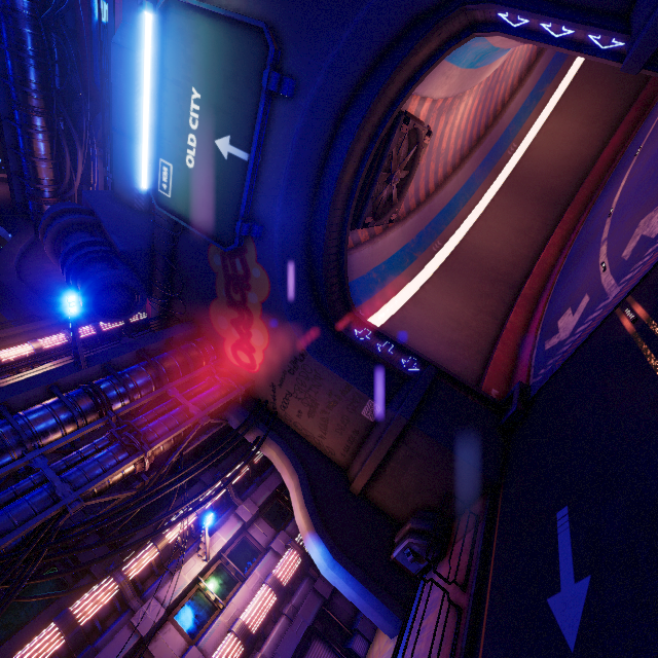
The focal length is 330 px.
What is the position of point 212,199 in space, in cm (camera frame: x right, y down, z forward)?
(-486, -537, 1370)

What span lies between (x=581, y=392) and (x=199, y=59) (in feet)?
55.9

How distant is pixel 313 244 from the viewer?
15633 millimetres

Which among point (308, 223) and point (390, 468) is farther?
point (308, 223)

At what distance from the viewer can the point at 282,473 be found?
15.2 metres

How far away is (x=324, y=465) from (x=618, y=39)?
1823 cm

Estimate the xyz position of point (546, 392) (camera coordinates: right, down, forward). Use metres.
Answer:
(8.34, 2.43, 12.62)

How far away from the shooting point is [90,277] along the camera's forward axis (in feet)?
47.3

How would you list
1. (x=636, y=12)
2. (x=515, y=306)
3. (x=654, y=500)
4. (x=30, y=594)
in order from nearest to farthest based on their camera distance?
1. (x=654, y=500)
2. (x=636, y=12)
3. (x=30, y=594)
4. (x=515, y=306)

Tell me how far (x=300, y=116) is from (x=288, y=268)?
5.74 m

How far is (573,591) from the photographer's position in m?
5.82

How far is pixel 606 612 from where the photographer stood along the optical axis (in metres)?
5.02

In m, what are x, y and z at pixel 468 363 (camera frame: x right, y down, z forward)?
(8.19, 2.03, 19.34)

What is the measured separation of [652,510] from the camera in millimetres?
5336

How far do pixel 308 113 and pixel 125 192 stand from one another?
14.4m

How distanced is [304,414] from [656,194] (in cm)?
1872

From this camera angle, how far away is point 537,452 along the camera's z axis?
10305mm

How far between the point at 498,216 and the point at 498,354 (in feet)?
58.7

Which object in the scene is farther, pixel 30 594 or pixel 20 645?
pixel 30 594

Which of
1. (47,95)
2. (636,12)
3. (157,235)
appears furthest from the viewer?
(47,95)

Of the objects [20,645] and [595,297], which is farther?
[595,297]

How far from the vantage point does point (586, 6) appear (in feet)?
28.7

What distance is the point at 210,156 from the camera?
13.0 metres
